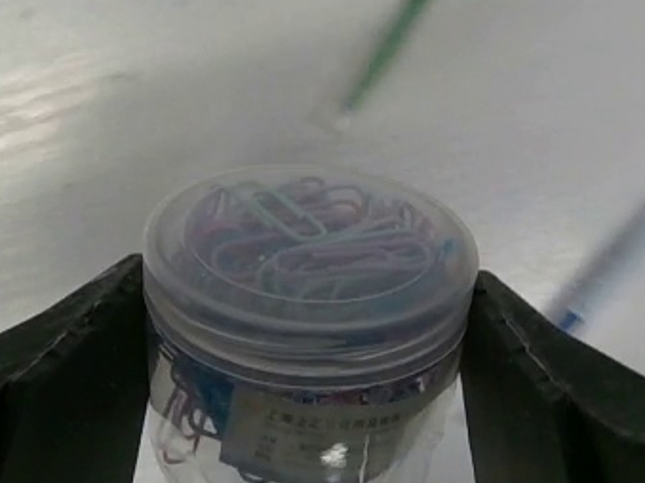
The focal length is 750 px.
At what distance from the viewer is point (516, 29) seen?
24.1 centimetres

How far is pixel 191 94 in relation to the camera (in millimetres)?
217

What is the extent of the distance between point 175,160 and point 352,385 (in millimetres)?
122

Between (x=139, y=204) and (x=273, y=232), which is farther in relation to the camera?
(x=139, y=204)

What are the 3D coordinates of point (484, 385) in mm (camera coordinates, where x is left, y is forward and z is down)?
(-26, 121, 23)

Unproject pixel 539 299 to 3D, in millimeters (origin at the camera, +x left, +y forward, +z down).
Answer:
(-75, 257, 20)

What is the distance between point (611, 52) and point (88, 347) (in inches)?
8.35

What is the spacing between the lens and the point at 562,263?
10.13 inches

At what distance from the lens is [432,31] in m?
0.234

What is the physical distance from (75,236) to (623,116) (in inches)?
7.29

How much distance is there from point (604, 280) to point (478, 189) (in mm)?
60

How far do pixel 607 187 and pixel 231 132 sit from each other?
0.133 m

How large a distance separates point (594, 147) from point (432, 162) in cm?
6.1

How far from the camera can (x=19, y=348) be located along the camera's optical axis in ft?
0.323

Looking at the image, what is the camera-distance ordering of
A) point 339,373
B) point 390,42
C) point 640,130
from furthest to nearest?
point 640,130
point 390,42
point 339,373

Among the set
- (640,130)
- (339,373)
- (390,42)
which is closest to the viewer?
(339,373)

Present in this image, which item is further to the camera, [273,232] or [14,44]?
[14,44]

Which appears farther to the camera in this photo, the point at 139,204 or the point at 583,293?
the point at 583,293

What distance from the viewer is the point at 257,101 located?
8.75 inches

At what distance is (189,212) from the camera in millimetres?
140

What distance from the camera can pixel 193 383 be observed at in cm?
12.3

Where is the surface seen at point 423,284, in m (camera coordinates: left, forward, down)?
(-0.016, 0.118, 0.007)

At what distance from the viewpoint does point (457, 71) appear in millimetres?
238
